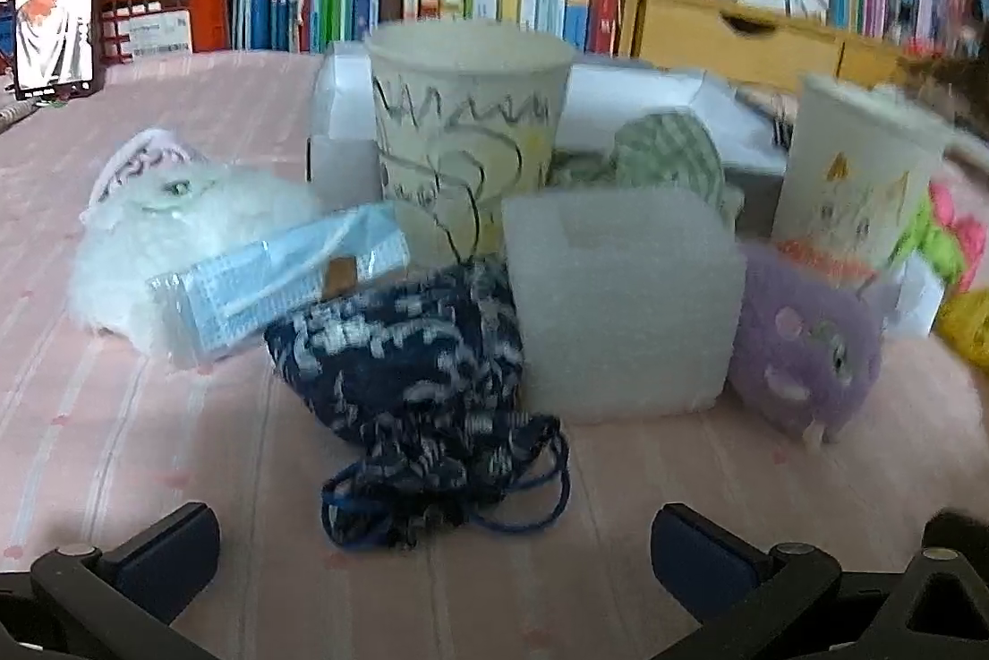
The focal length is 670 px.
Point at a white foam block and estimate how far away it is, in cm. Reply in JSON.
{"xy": [624, 303], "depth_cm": 16.9}
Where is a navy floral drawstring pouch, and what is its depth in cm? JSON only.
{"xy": [418, 374], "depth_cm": 16.3}
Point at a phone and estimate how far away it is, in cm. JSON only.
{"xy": [55, 16], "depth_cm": 43.7}
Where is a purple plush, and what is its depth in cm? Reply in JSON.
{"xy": [812, 338], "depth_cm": 17.9}
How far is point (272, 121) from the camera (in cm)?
39.4
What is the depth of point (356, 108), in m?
0.412
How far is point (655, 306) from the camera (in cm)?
17.0
